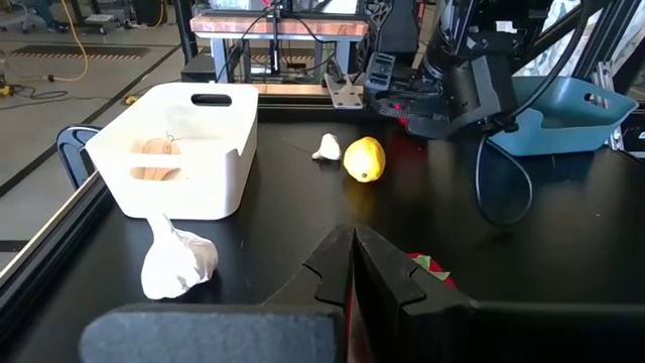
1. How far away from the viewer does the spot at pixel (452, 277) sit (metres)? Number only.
0.294
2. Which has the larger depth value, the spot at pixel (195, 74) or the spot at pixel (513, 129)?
spot at pixel (195, 74)
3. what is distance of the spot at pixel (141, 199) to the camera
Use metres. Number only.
0.324
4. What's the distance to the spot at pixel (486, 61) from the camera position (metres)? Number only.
0.282
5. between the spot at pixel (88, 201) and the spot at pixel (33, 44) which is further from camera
spot at pixel (33, 44)
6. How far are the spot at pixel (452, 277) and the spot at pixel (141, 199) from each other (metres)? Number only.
0.308
